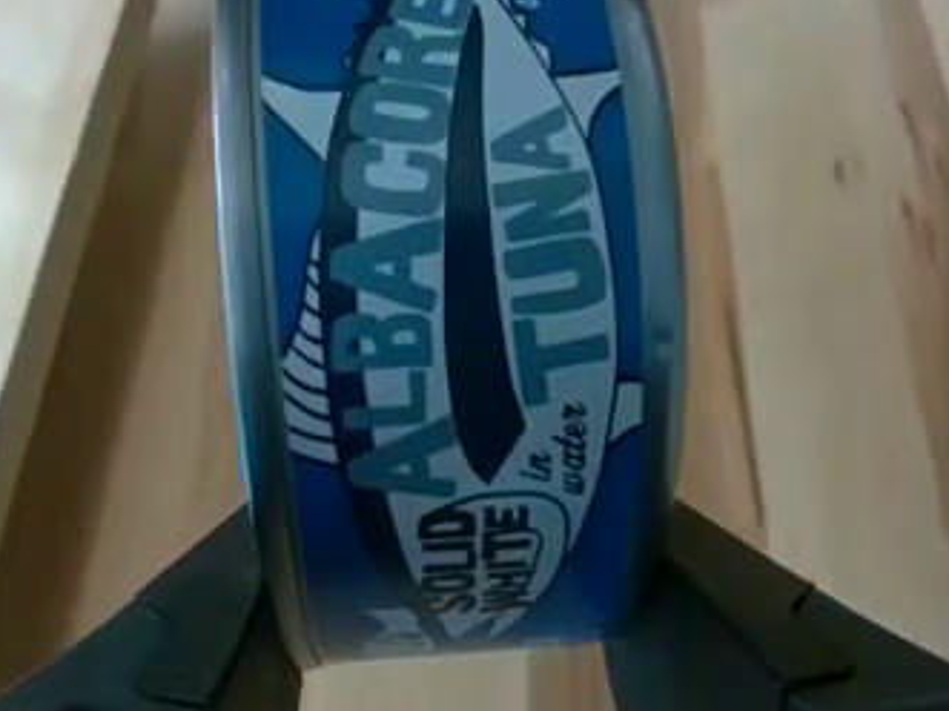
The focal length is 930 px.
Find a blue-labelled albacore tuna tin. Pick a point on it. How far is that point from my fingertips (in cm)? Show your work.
Where the fingertips would meet: pixel (444, 526), depth ≈ 11.0 cm
Blue-labelled albacore tuna tin: pixel (445, 113), depth ≈ 7.0 cm
Ahead = object depth - fingertip depth = 7.0 - 11.0 = -4.0 cm
Right of the fingertips ≈ -0.4 cm
Down from the fingertips ≈ -3.8 cm
Straight-line distance = √(ahead² + right² + down²) = √((-4.0)² + (-0.4)² + (-3.8)²) = 5.5 cm
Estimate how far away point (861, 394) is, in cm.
16.7
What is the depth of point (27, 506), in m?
0.254
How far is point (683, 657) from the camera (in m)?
0.074
